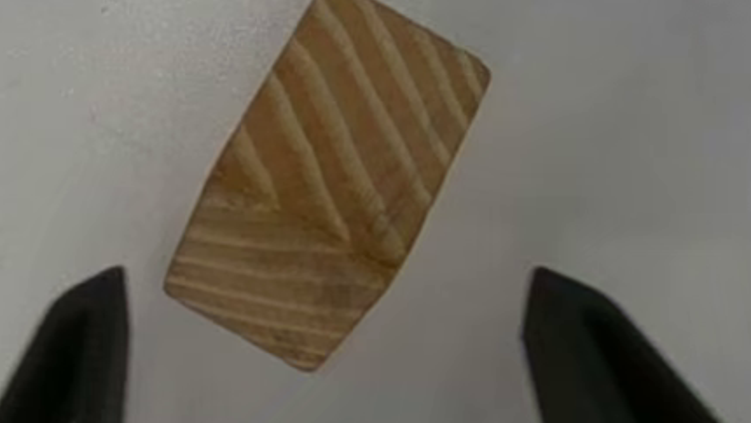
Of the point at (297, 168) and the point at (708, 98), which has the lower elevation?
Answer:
the point at (708, 98)
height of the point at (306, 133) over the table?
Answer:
approx. 1.7 centimeters
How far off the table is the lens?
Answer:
approx. 15.2 centimeters
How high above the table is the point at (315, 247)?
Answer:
approx. 2.3 centimeters
